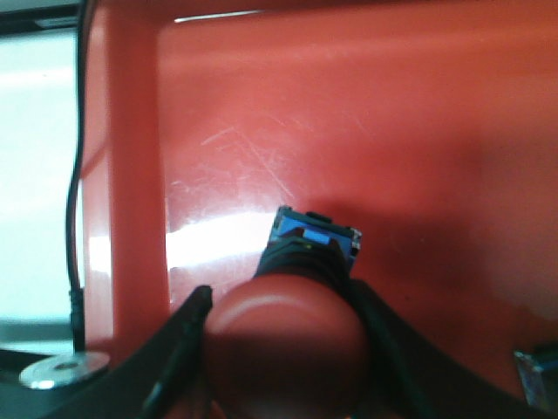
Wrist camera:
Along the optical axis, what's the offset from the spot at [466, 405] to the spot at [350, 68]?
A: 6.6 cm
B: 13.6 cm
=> B: 13.6 cm
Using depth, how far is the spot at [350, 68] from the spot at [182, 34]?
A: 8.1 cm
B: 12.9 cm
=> A: 8.1 cm
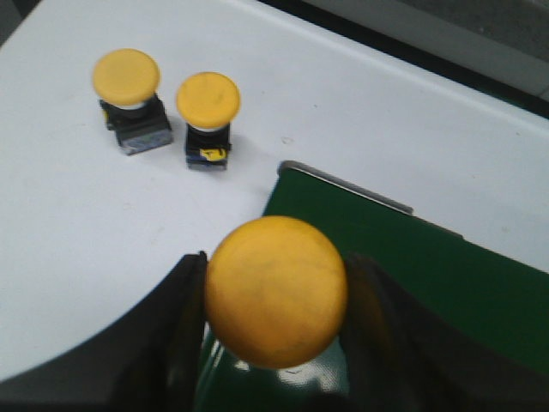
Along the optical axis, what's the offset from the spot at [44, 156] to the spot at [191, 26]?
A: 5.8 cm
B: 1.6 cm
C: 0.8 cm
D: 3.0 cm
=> A: 5.8 cm
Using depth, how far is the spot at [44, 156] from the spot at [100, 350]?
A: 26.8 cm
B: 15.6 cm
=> A: 26.8 cm
